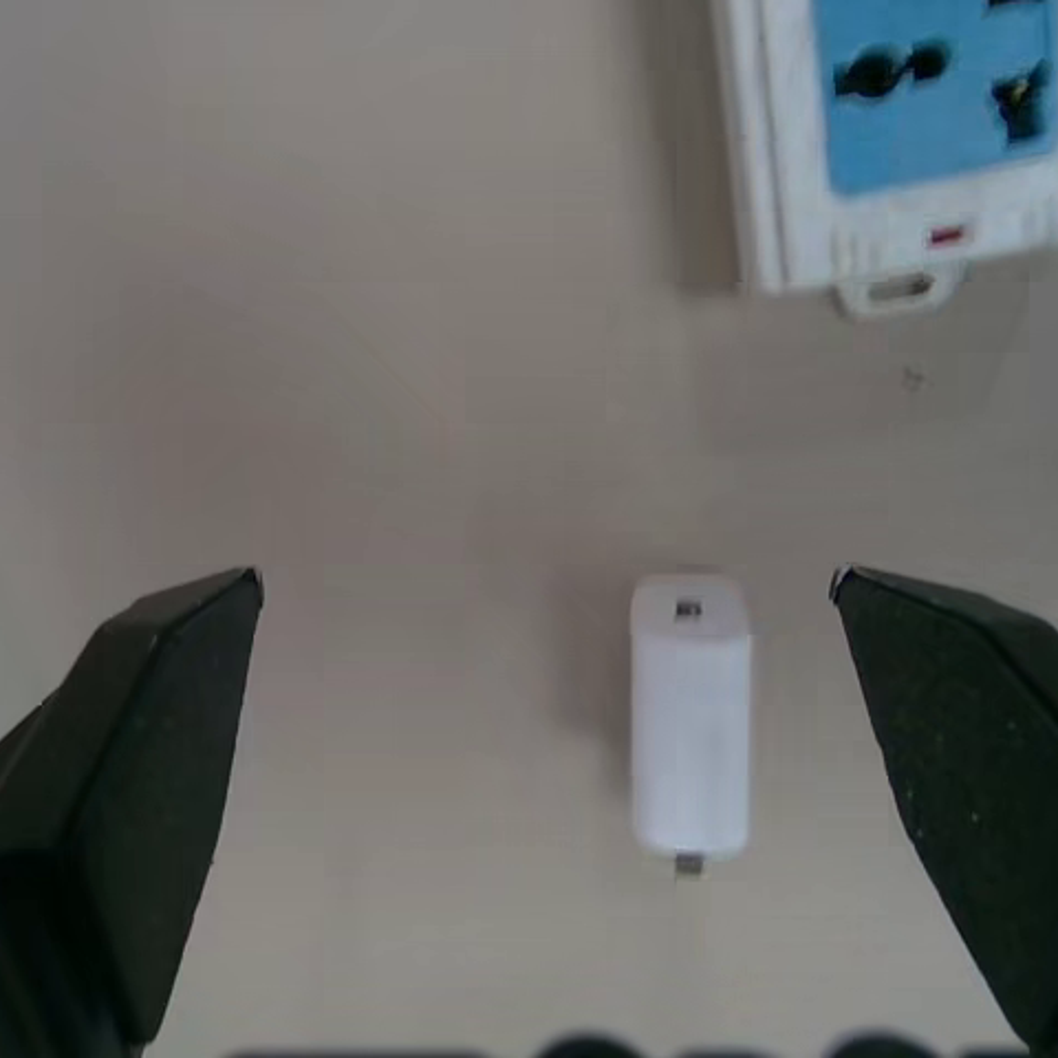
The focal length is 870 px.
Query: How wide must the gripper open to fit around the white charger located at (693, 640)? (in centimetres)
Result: 2.2
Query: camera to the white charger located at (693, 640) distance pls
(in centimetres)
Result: 16.4
